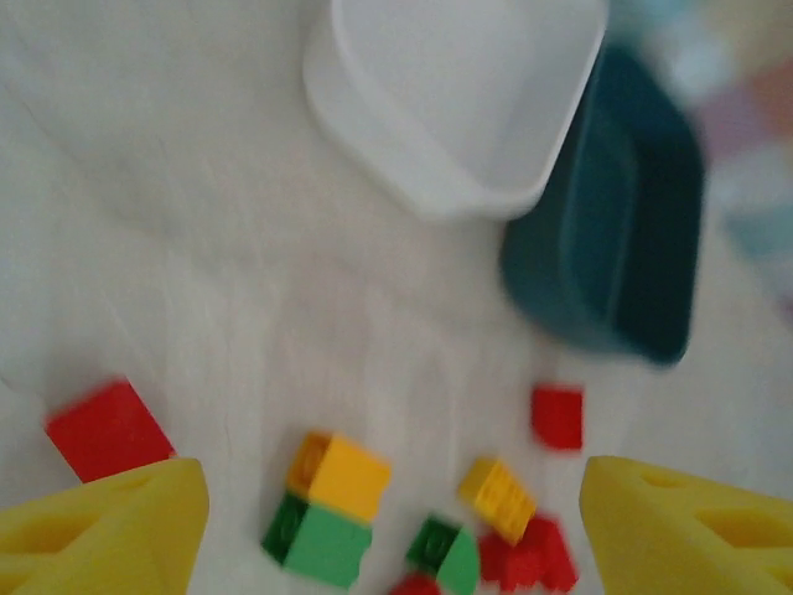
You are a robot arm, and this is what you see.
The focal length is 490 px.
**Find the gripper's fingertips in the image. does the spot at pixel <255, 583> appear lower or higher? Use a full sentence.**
The spot at pixel <255, 583> is lower in the image.

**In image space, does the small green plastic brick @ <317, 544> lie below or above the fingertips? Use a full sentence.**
In the photo, the small green plastic brick @ <317, 544> is below the fingertips.

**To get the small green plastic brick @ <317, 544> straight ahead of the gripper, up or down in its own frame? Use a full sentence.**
In the end effector's frame, the vertical direction toward the small green plastic brick @ <317, 544> is down.

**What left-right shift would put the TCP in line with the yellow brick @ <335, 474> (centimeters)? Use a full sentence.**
To be in line with the yellow brick @ <335, 474>, the fingertips should slide 2.7 cm to the left.

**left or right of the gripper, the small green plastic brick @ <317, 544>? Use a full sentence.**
With the gripper as reference, the small green plastic brick @ <317, 544> sits to the left.

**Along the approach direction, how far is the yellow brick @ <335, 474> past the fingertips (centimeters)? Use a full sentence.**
Counting only the direction the gripper points, the yellow brick @ <335, 474> is ahead of the jaw tips by 10.6 cm.

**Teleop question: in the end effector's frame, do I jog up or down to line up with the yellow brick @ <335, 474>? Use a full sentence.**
In gripper coordinates, the vertical direction toward the yellow brick @ <335, 474> is down.

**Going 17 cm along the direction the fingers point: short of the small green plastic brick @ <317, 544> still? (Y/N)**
N

